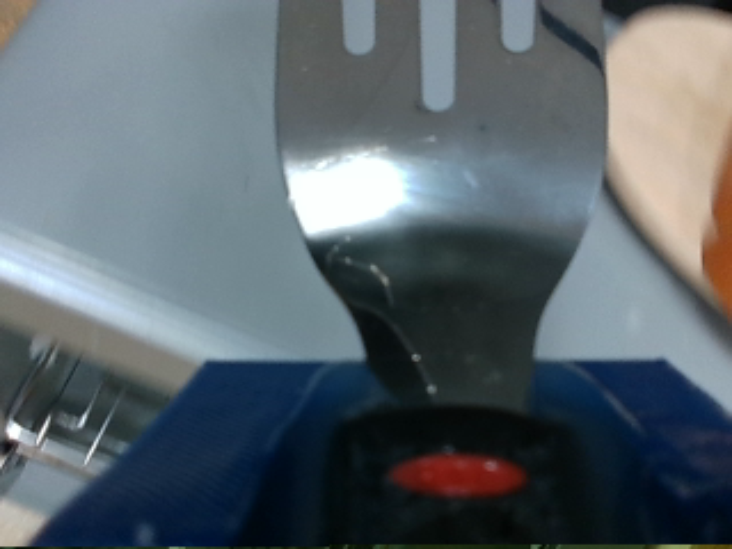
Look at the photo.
farther from viewpoint the spot at (653, 266) vs the spot at (67, 236): the spot at (653, 266)
foreground pick, the spot at (156, 241) vs the spot at (42, 499): the spot at (156, 241)
spatial distance the spot at (653, 266) to the spot at (24, 83): 211 millimeters
straight-line distance the spot at (67, 236) to the spot at (156, 241): 24 millimeters
distance the spot at (65, 154) to the spot at (94, 177): 11 millimeters
distance from camera to the spot at (94, 177): 207 millimeters
lens-to-spot at (65, 154) distance: 207 millimeters
